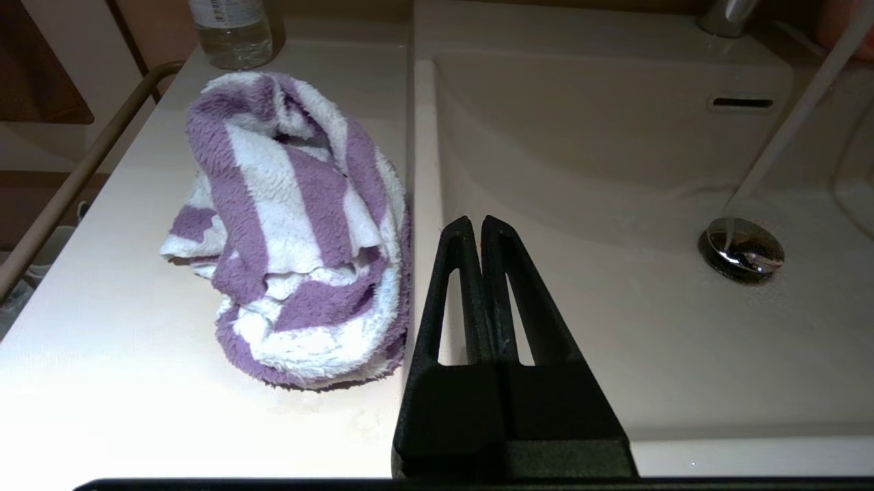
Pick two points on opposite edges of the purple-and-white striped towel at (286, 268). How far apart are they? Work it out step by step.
Physical size ≈ 16.9 cm
Endpoints: (283, 386), (291, 76)
Size in the image = √((291 - 283)² + (386 - 76)²) = 310 px
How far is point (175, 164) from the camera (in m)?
0.332
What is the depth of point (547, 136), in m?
0.395
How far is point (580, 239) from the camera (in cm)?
36.1
